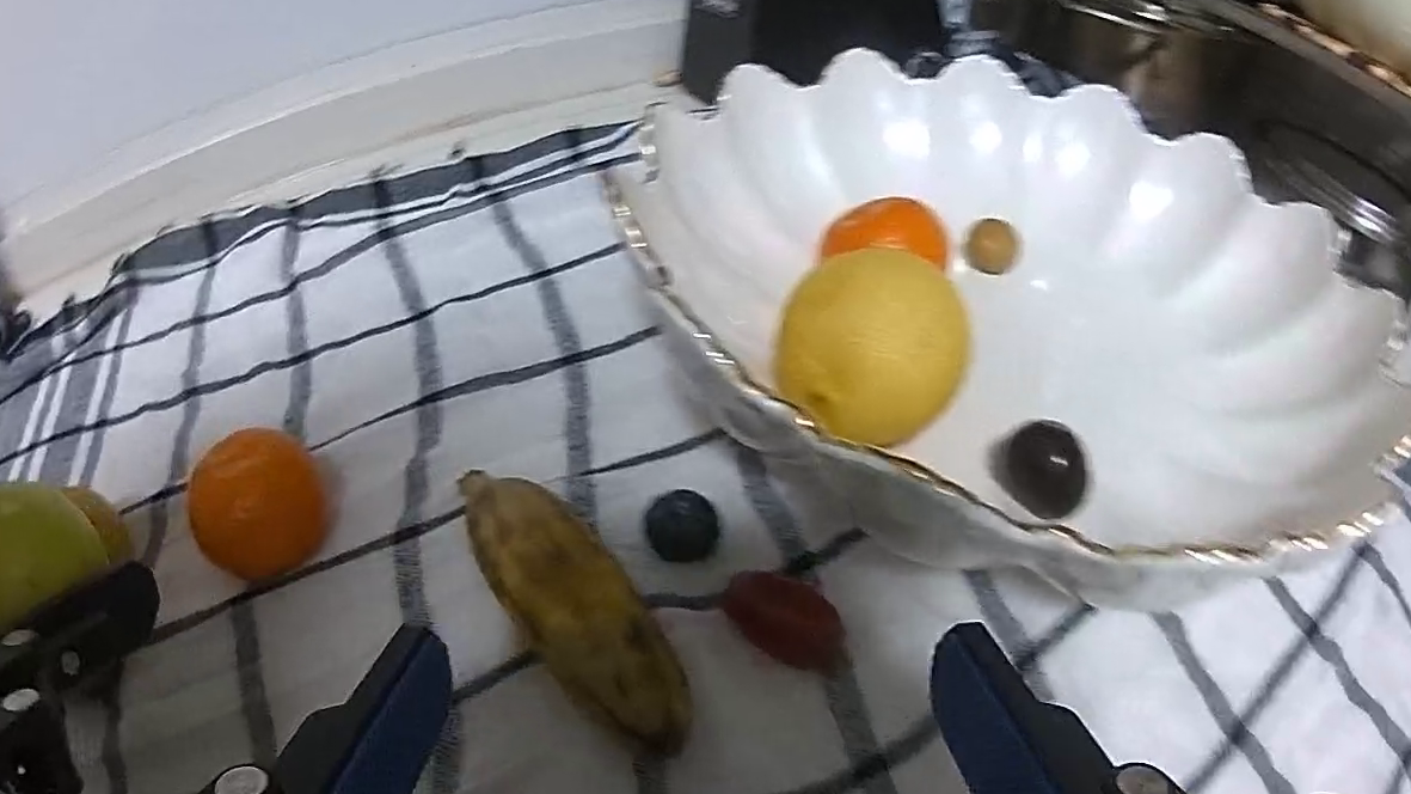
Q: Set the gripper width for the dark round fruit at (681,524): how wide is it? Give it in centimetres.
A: That'd be about 2.0cm.
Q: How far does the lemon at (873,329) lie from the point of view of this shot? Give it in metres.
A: The depth is 0.183m.
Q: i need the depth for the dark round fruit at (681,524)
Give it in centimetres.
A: That's 19.7cm.
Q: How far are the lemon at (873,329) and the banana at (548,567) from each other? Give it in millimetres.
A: roughly 100mm
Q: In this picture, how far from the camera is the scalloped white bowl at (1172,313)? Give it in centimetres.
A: Roughly 25.9cm.
